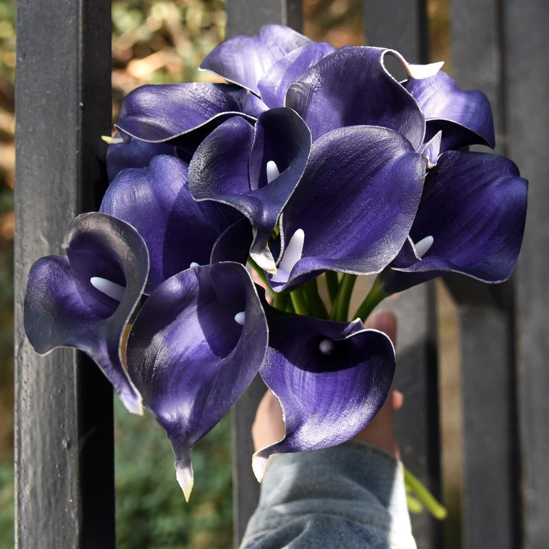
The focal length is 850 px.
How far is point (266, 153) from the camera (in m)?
0.42
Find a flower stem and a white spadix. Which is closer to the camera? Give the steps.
Flower stem: pixel (425, 496), depth ≈ 65.4 cm
White spadix: pixel (293, 251), depth ≈ 39.7 cm
Depths: 39.7 < 65.4
Answer: white spadix
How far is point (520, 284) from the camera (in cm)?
88.5
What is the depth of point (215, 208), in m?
0.41
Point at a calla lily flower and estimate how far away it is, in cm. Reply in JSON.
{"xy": [197, 353], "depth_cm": 38.3}
